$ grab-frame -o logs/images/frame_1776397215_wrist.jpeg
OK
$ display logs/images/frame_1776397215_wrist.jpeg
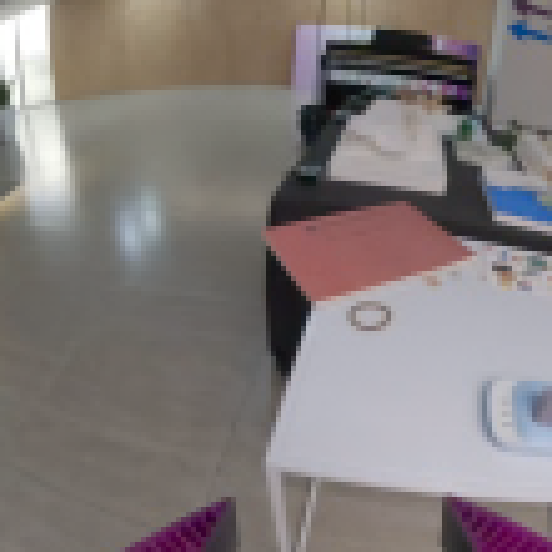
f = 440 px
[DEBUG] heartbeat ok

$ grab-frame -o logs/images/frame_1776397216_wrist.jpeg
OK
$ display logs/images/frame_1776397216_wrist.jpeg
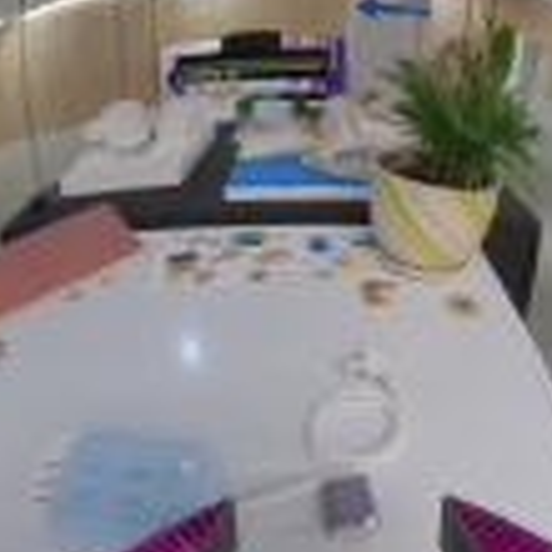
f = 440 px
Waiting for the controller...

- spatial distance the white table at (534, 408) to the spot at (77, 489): 0.45 metres
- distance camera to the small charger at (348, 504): 0.30 metres
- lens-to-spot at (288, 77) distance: 3.58 metres
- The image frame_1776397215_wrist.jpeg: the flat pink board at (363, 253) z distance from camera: 0.87 metres
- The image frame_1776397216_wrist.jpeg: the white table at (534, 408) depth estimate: 0.39 metres
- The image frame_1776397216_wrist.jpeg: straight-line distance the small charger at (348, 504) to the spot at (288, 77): 3.80 metres
